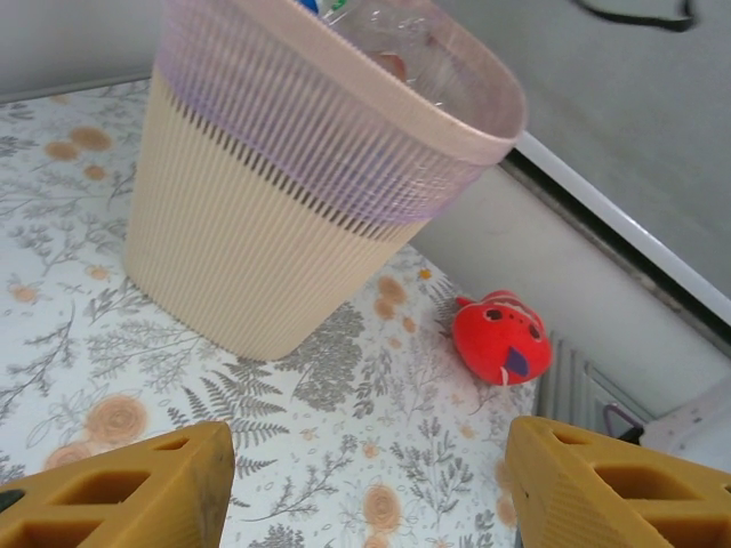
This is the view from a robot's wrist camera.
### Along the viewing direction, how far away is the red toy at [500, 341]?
53.4 cm

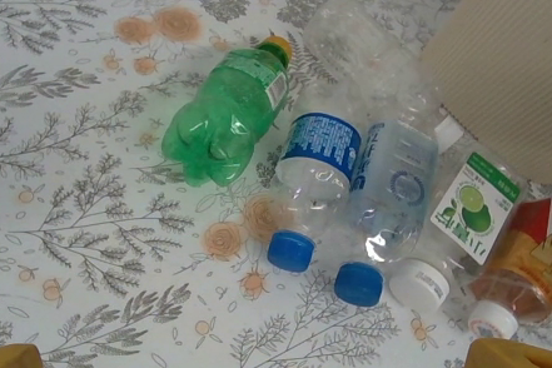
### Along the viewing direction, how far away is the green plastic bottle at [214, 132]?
32.4 cm

